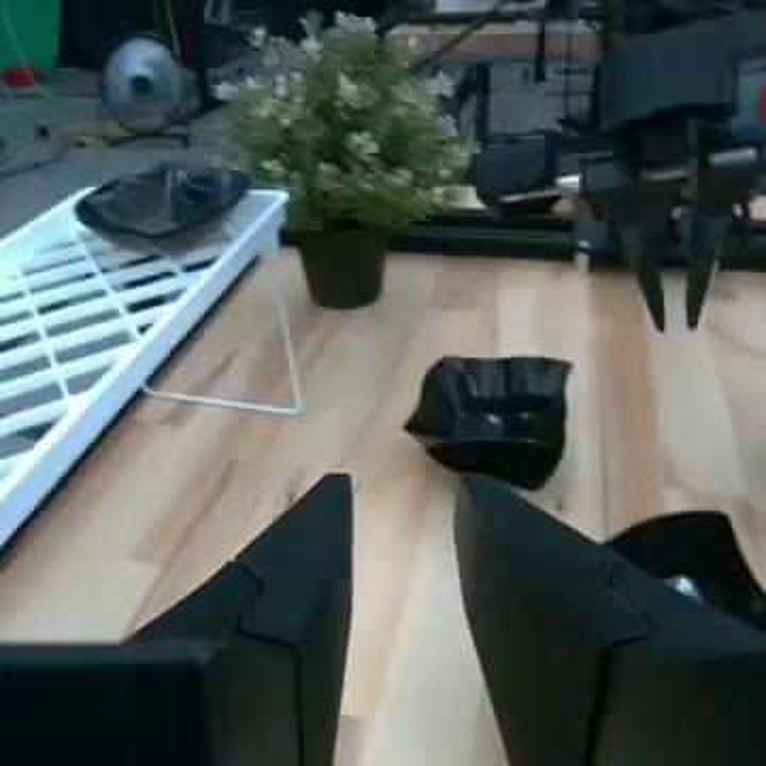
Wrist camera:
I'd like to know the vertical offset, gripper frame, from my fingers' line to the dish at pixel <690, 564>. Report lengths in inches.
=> 3.7 in down
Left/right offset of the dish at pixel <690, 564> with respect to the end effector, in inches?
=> 4.7 in to the right
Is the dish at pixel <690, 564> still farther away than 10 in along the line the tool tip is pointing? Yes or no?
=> no
